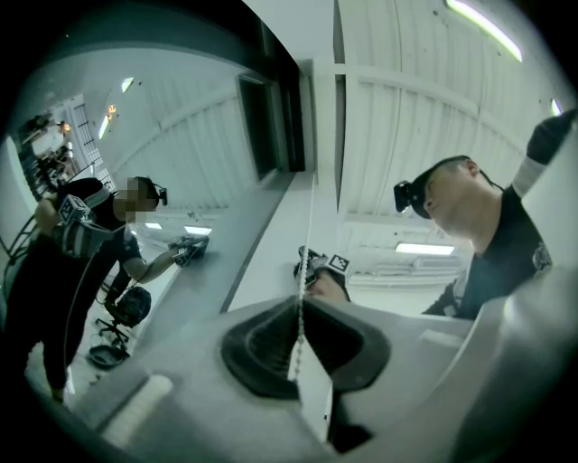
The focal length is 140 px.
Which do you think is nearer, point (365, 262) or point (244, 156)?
point (244, 156)

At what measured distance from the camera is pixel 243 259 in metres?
0.531

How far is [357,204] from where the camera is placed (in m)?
1.694

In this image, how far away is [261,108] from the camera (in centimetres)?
85.7

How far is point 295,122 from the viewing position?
0.939 metres

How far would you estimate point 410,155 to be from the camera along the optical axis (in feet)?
3.641

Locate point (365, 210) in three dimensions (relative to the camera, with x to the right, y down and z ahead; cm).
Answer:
(97.3, -27.7, 172.1)

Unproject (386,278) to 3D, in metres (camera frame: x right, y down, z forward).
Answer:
(1.763, 0.918, 2.208)

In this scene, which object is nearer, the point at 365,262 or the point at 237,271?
the point at 237,271

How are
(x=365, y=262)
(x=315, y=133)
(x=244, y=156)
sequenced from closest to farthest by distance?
1. (x=315, y=133)
2. (x=244, y=156)
3. (x=365, y=262)

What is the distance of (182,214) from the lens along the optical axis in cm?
246.2

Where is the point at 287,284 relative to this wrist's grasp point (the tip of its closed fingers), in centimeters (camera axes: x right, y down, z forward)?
(-2.9, 13.0, 33.4)

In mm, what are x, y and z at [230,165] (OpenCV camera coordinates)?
(-854, -890, 1648)

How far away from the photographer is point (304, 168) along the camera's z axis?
3.962 feet

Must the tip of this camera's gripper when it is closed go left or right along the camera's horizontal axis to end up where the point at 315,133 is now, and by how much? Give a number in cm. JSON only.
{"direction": "right", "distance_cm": 17.1}

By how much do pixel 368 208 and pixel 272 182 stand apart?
4.401 ft

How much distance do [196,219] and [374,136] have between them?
314.8 centimetres

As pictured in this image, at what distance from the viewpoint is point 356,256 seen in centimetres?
239.5

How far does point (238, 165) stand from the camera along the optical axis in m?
1.637

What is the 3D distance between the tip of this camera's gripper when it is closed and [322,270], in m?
0.272

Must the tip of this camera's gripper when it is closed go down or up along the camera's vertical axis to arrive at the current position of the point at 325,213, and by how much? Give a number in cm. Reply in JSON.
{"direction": "up", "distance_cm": 14.2}

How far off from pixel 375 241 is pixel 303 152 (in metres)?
1.812

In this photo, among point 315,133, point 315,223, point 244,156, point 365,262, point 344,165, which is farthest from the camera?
point 365,262

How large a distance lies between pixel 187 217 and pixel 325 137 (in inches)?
115.73

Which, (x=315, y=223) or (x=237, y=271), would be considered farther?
(x=315, y=223)

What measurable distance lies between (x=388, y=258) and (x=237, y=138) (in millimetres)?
3078

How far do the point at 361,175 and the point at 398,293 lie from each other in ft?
8.598
